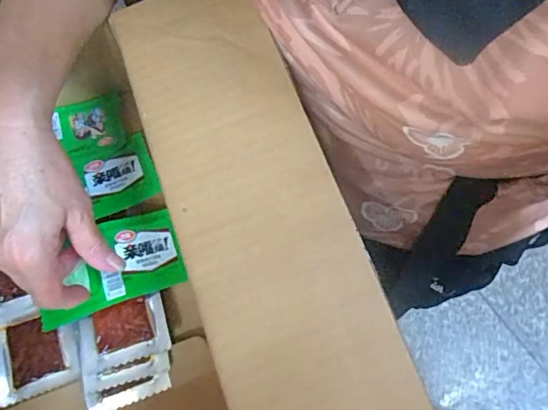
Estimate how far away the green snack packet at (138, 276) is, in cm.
41.1
